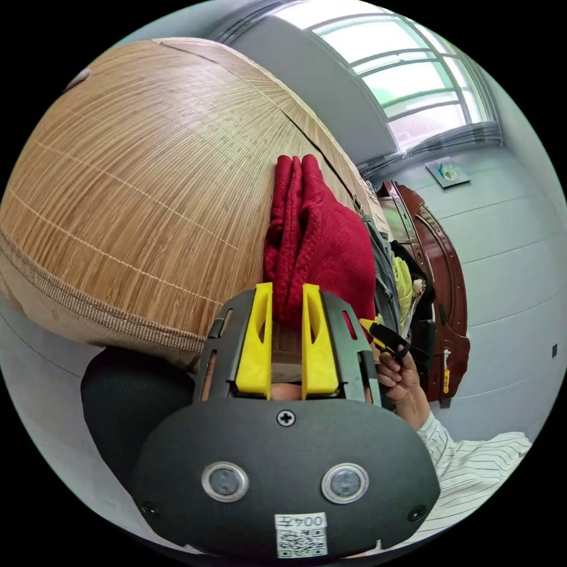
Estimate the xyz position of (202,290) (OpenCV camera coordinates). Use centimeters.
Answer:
(-8.6, 0.3, 16.1)

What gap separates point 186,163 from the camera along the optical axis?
161mm

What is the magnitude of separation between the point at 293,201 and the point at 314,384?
0.257 m

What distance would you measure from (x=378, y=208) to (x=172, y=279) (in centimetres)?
203.9

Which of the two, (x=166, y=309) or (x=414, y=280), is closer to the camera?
(x=166, y=309)

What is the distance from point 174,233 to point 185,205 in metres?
0.041

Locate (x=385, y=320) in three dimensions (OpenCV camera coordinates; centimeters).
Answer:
(43.0, 13.8, 62.7)

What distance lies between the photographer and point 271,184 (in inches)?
11.76

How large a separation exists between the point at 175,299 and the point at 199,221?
0.309 feet

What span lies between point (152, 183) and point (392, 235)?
6.429 feet

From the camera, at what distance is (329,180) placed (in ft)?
1.992

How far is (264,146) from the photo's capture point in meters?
0.313

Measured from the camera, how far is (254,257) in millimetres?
228

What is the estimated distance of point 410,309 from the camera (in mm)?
718

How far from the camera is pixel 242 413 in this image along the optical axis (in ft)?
0.151

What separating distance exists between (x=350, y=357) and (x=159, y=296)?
0.518 feet

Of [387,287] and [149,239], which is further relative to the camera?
[387,287]

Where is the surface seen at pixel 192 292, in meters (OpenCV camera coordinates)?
(-0.094, 0.004, 0.152)

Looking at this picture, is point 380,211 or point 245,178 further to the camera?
point 380,211

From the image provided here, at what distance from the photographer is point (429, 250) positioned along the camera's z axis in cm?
133.0

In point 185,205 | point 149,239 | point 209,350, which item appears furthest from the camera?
point 185,205

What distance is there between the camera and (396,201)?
164.4 cm

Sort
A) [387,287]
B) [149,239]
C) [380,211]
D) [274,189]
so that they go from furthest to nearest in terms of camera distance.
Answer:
[380,211] > [387,287] > [274,189] > [149,239]
